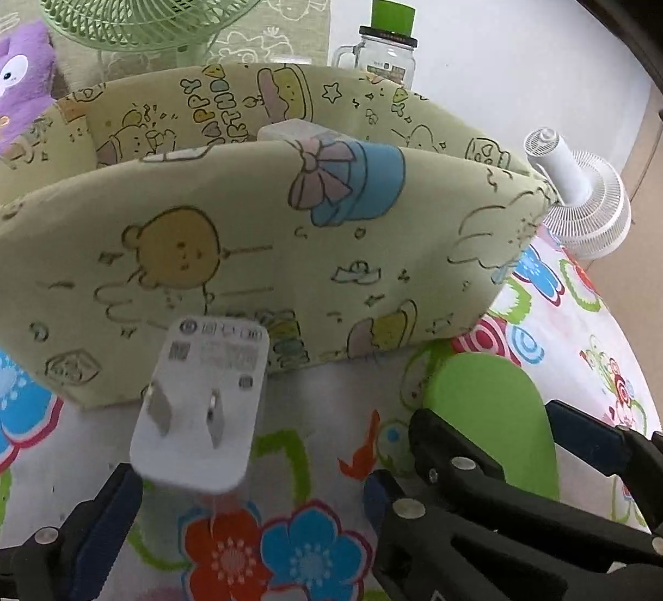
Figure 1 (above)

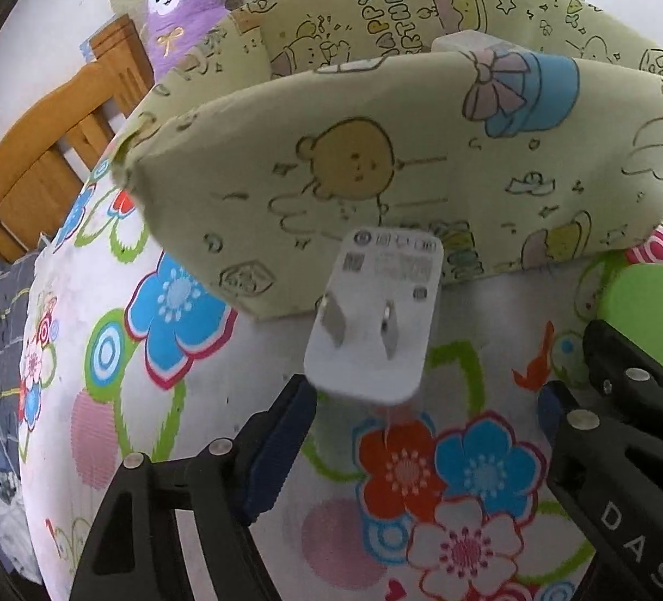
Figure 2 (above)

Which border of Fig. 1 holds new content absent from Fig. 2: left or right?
right
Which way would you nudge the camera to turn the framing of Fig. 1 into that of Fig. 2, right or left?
left
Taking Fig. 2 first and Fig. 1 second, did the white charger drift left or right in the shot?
left
